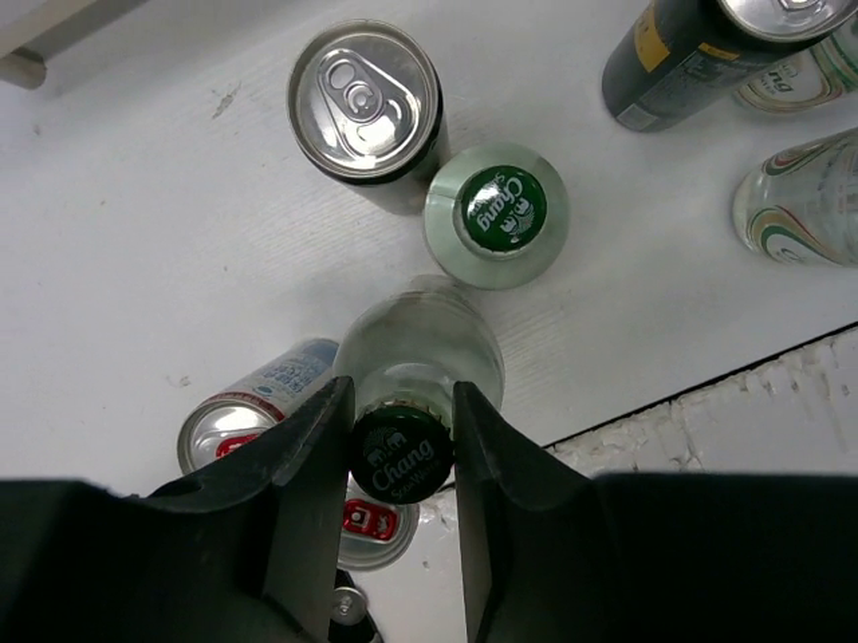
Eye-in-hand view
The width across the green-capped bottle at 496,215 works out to 2 in.
